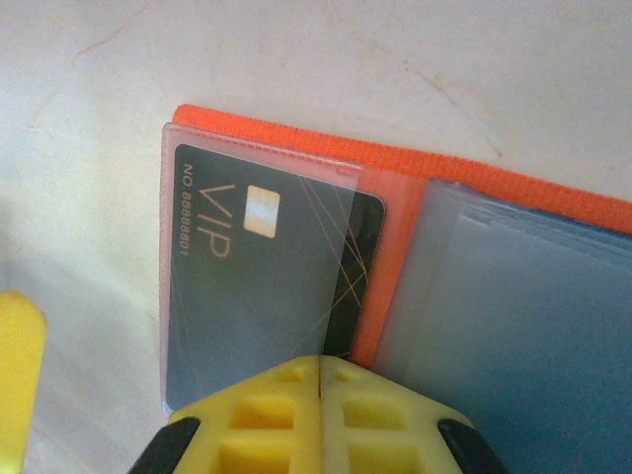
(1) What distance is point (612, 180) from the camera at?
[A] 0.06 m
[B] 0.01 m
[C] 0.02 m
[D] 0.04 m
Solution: A
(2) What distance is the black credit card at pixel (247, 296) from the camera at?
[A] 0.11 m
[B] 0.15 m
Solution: A
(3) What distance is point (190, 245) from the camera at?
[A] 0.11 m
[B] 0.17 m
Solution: A
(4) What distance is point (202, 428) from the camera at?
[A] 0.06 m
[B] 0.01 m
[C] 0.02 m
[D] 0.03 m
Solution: A
